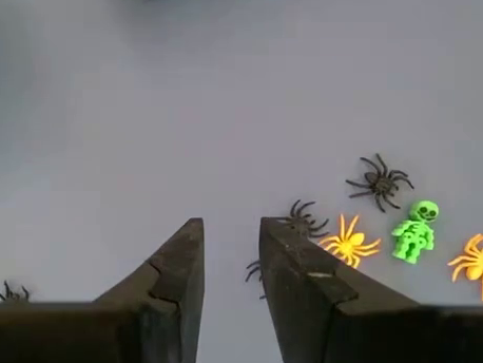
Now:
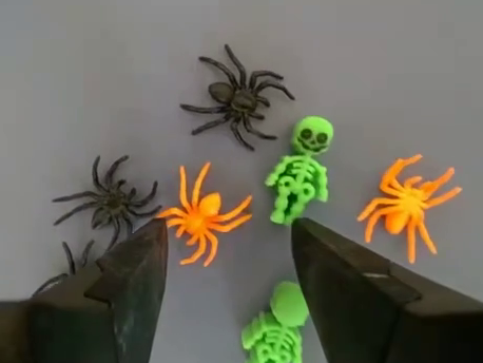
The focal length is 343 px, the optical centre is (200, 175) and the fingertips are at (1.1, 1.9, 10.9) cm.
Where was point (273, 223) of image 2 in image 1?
[394, 257]
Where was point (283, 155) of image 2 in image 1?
[403, 218]
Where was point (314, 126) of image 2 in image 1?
[429, 206]
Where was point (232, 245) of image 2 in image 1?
[367, 265]
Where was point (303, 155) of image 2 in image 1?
[419, 221]
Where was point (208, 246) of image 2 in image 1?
[352, 262]
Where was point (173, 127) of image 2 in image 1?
[339, 191]
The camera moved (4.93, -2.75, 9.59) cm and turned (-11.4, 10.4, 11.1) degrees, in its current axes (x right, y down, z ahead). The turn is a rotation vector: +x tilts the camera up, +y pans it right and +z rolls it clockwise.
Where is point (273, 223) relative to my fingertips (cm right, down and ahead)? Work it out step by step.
Same point in image 1: (394, 257)
Lens distortion: small
Without the rotation = (394, 257) rotated by (11.4, -10.4, -11.1) degrees = (321, 155)
Shift in y = 155 - 223 = -68 px
Pixels from centre = 155 - 175 = -20 px
Depth = (focal length * move down - pixels from centre * move ahead) / shift = (343 * (-2.75) - (-20) * 9.59) / (-68) = (-943.25 - (-191.8)) / (-68) = -751.45 / (-68) = 11.1 cm
Right of the camera = (x - centre x) * depth / focal length = (273 - 200) * 11.1 / 343 = 2.4 cm
Down from the camera = (y - centre y) * depth / focal length = (223 - 175) * 11.1 / 343 = 1.6 cm
From the fingertips = (right, down, depth) - fingertips = (2.4, 1.6, 11.1) - (1.1, 1.9, 10.9) = (1.3, -0.3, 0.2) cm
Would the fingertips close on that exact spot? yes
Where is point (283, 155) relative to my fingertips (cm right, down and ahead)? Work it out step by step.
Same point in image 1: (403, 218)
Lens distortion: small
Without the rotation = (403, 218) rotated by (11.4, -10.4, -11.1) degrees = (325, 118)
Shift in x = 325 - 283 = 42 px
Pixels from centre = 325 - 200 = 125 px
Depth = (focal length * move right - pixels from centre * move ahead) / shift = (343 * 4.93 - 125 * 9.59) / 42 = (1690.99 - 1198.75) / 42 = 492.24 / 42 = 11.7 cm
Right of the camera = (x - centre x) * depth / focal length = (283 - 200) * 11.7 / 343 = 2.8 cm
Down from the camera = (y - centre y) * depth / focal length = (155 - 175) * 11.7 / 343 = -0.7 cm
From the fingertips = (right, down, depth) - fingertips = (2.8, -0.7, 11.7) - (1.1, 1.9, 10.9) = (1.7, -2.6, 0.8) cm
Would the fingertips close on that exact spot? no
